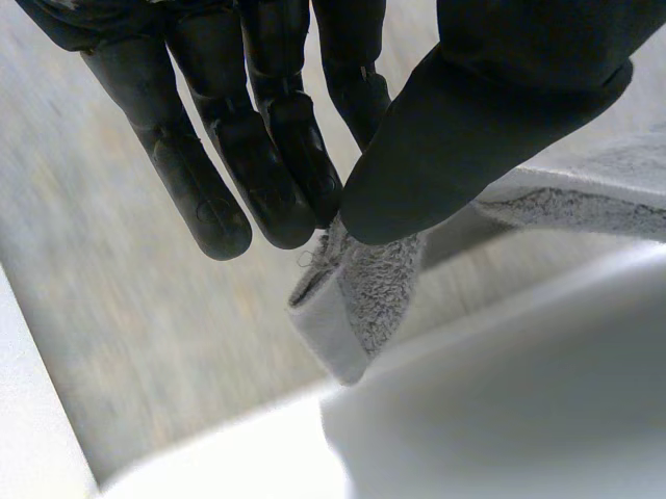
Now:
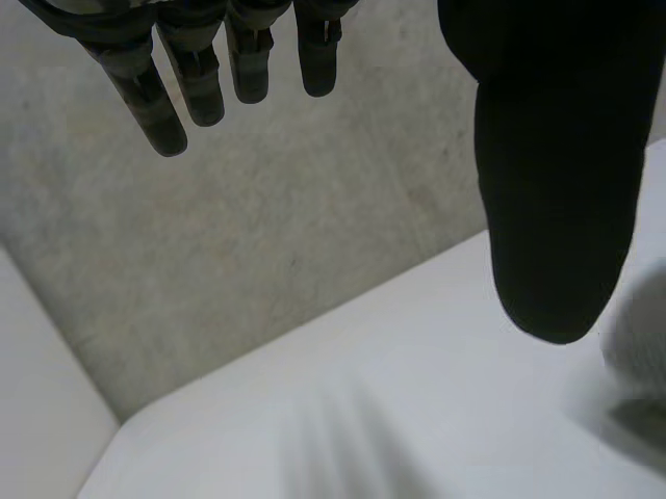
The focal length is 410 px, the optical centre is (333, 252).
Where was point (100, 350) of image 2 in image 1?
[91, 394]
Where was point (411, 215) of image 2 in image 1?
[460, 268]
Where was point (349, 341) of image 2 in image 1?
[395, 409]
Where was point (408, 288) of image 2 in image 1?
[458, 350]
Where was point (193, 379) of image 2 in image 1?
[195, 439]
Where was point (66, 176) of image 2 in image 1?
[85, 188]
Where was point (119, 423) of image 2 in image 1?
[99, 488]
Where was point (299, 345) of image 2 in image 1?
[329, 408]
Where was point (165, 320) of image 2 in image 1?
[173, 364]
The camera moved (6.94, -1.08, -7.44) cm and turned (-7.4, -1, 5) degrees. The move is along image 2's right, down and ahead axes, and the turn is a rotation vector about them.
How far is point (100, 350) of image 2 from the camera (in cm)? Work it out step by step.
Same point in image 1: (91, 394)
Lens distortion: small
Without the rotation = (91, 394) rotated by (7.4, 1, -5) degrees = (120, 355)
Shift in x = 120 - 100 = 20 px
Pixels from centre = 120 - 333 = -213 px
Depth = (focal length * move right - pixels from centre * move ahead) / shift = (410 * 6.94 - (-213) * (-7.44)) / 20 = (2845.4 - 1584.72) / 20 = 1260.68 / 20 = 63.0 cm
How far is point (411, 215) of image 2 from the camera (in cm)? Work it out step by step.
Same point in image 1: (460, 268)
Lens distortion: small
Without the rotation = (460, 268) rotated by (7.4, 1, -5) degrees = (467, 203)
Shift in x = 467 - 411 = 56 px
Pixels from centre = 467 - 333 = 134 px
Depth = (focal length * move right - pixels from centre * move ahead) / shift = (410 * 6.94 - 134 * (-7.44)) / 56 = (2845.4 - (-996.96)) / 56 = 3842.36 / 56 = 68.6 cm
